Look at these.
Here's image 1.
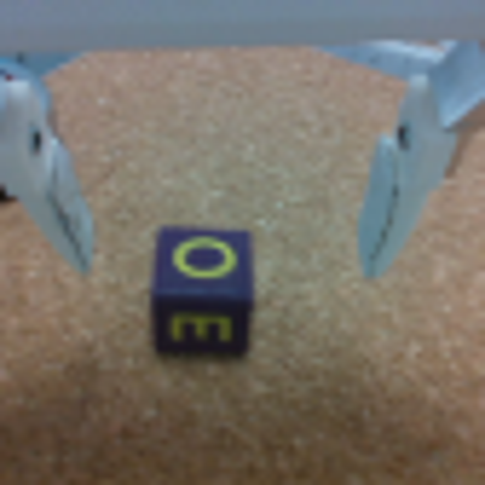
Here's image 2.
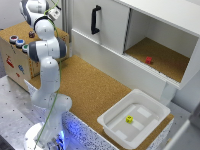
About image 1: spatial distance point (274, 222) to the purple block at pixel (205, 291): 8.6 cm
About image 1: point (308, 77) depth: 38.1 cm
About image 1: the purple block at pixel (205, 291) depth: 21.1 cm
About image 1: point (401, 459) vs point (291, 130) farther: point (291, 130)
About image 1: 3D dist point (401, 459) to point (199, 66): 26.5 cm
